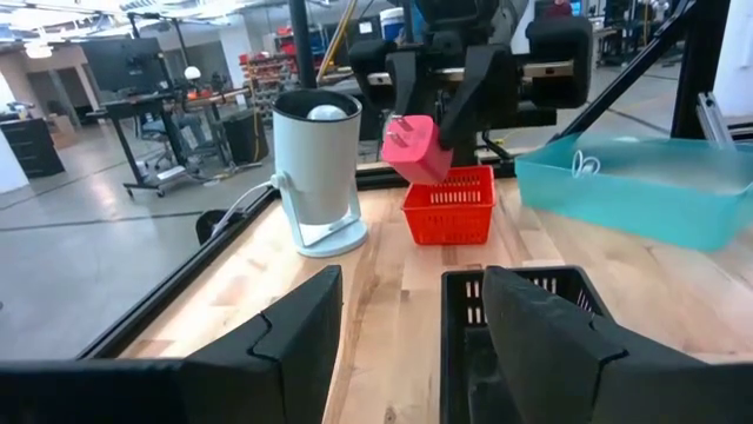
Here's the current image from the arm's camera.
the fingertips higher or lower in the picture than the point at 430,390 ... higher
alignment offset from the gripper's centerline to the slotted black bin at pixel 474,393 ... right: 0.058 metres, then down: 0.159 metres
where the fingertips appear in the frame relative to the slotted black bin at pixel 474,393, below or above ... above
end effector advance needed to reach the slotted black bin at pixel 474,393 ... 0.117 metres
